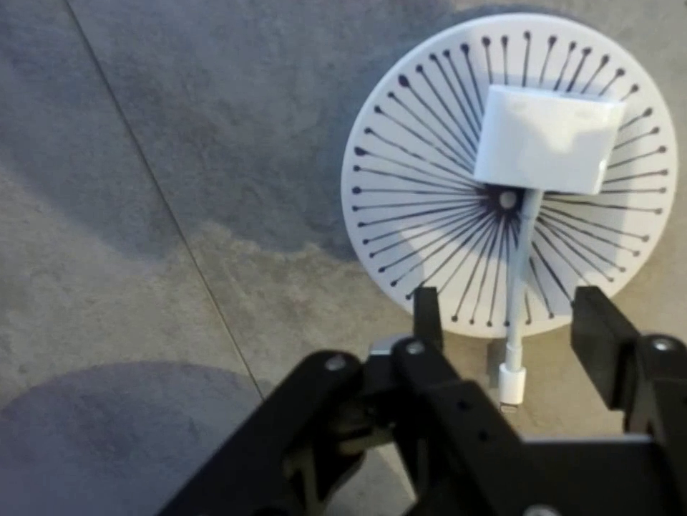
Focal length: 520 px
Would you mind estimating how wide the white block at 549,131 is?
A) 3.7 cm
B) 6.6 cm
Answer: A) 3.7 cm
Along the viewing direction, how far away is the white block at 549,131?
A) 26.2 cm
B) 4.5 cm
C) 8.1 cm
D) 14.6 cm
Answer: D) 14.6 cm
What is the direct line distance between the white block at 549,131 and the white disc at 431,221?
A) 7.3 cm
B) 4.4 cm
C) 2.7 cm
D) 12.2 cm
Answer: B) 4.4 cm
